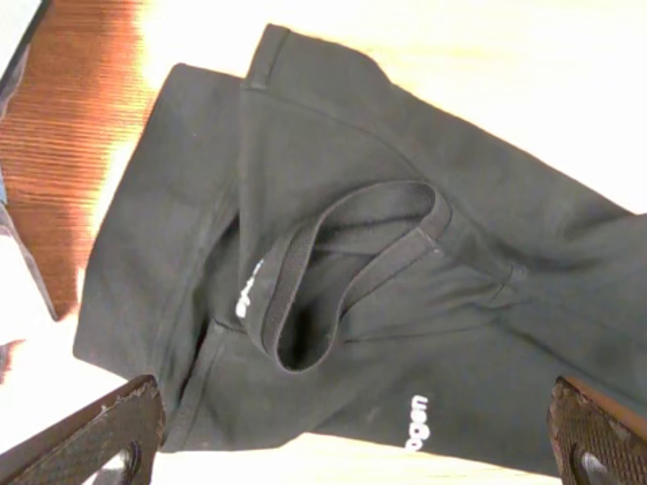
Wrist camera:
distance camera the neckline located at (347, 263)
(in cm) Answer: 25.3
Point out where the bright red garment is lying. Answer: The garment is dark grey, not red.
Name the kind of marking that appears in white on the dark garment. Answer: Lettering
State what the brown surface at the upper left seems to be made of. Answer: Wood or wood-effect material
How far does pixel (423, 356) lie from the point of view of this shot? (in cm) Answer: 27.1
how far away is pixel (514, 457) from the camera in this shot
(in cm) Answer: 27.3
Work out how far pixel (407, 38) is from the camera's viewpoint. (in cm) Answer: 27.4
